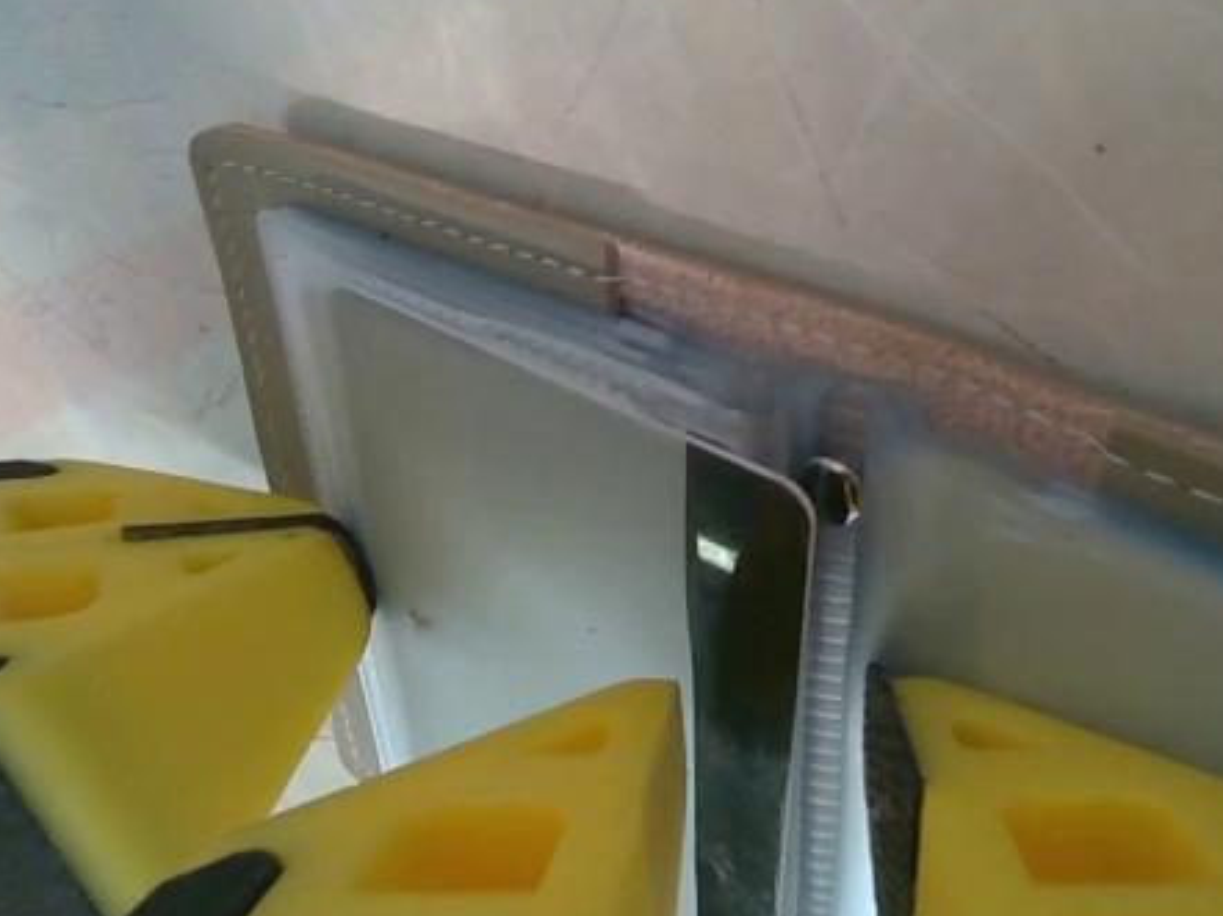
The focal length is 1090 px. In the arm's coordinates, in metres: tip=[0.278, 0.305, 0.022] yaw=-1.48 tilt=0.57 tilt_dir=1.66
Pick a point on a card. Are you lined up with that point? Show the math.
Card: pixel (742, 541)
Going straight down, the gripper lands at: (796, 713)
Error right in the image ≈ -0.006 m
Error up in the image ≈ 0.016 m
Image right, in the arm's axes = (cos(yaw), sin(yaw)) = (cos(-1.48), sin(-1.48)) = (0.091, -0.996)
Image up, in the arm's axes = (-sin(yaw), cos(yaw)) = (0.996, 0.091)
Move = error right · image right + error up · image up = -0.006 · (0.091, -0.996) + 0.016 · (0.996, 0.091) = (0.015, 0.007) m
Target = tip + move = (0.278, 0.305) + (0.015, 0.007) = (0.293, 0.312) m
Length of the move = √(0.015² + 0.007²) = 0.017 m
Lined up (within 0.02 m)? 0.017 < 0.02, so yes
